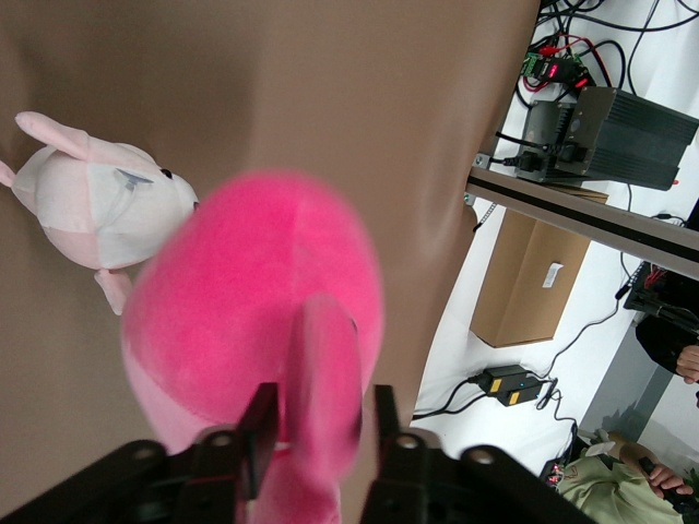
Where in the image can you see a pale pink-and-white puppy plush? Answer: <93, 201>
